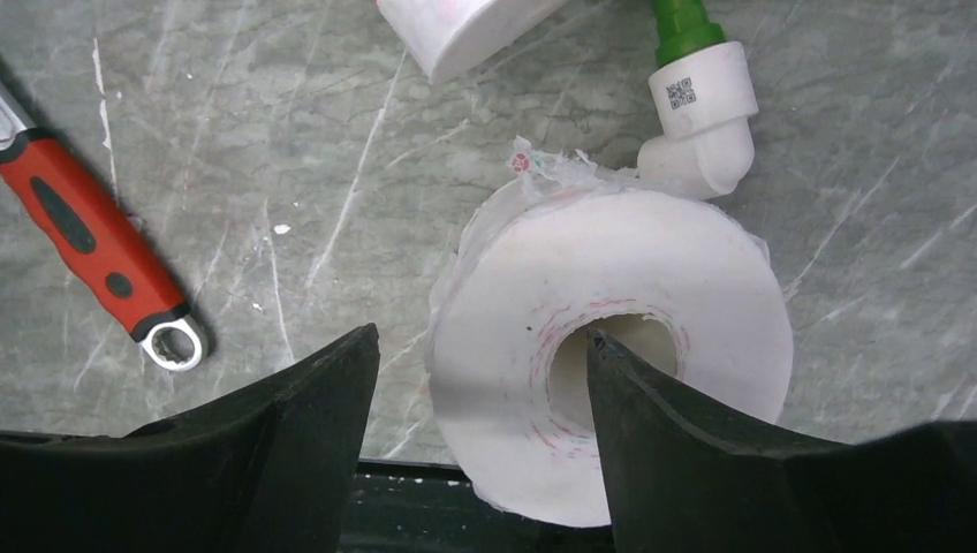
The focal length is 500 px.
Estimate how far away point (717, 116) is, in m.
0.194
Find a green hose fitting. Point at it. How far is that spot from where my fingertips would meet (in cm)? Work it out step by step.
Where the fingertips would meet: at (478, 337), depth ≈ 14.9 cm
Green hose fitting: at (690, 33), depth ≈ 19.7 cm
Ahead = object depth - fingertip depth = 19.7 - 14.9 = 4.8 cm
Right of the fingertips ≈ 8.3 cm
Down from the fingertips ≈ -11.4 cm
Straight-line distance = sqrt(ahead^2 + right^2 + down^2) = sqrt(4.8^2 + 8.3^2 + (-11.4)^2) = 14.9 cm
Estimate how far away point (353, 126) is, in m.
0.242
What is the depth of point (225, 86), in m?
0.237
